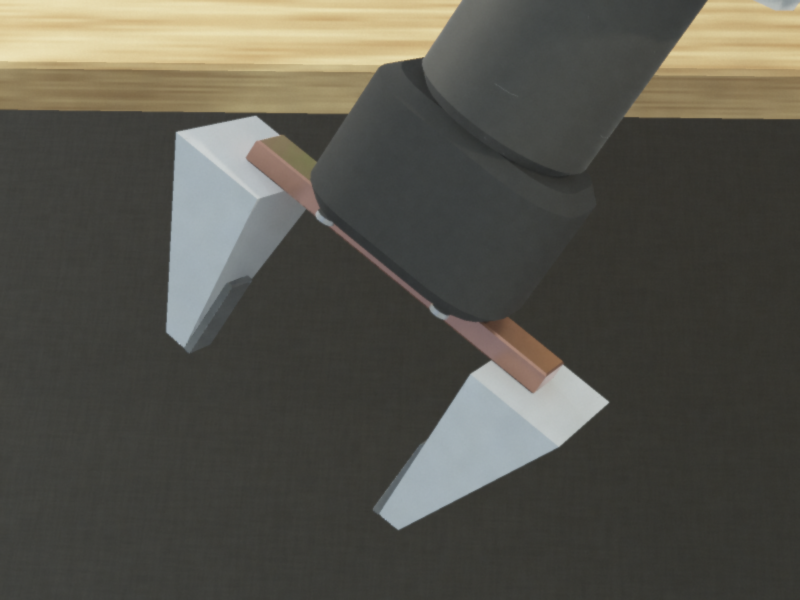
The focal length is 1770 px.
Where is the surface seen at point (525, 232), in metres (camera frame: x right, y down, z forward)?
(0.027, -0.015, 0.385)

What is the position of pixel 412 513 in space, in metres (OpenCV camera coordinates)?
(0.003, 0.051, 0.419)

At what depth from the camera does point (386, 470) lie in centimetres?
136.7

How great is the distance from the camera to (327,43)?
692mm

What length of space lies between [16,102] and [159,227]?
31.14 inches

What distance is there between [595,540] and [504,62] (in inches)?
38.86

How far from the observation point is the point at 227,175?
40.7 cm

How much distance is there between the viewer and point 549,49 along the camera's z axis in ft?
1.217

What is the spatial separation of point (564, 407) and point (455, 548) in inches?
36.80

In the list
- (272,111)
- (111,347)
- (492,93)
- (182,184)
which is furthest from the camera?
(111,347)

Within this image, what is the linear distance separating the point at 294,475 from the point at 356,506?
56 millimetres

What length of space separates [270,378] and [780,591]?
42.8 cm

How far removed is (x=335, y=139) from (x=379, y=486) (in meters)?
0.975

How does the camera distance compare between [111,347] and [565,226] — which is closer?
[565,226]

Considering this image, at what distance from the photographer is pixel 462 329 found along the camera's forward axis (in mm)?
406

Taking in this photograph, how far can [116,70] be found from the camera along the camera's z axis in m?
0.693

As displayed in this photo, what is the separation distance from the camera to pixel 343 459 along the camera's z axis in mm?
1374

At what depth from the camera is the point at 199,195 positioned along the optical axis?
1.357ft

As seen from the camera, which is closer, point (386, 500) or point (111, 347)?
point (386, 500)

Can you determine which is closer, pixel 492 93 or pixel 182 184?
pixel 492 93

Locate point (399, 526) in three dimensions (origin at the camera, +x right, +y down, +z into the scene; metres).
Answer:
(0.000, 0.054, 0.423)

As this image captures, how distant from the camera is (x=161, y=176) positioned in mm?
1532

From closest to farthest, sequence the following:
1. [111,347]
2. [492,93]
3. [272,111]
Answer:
[492,93], [272,111], [111,347]
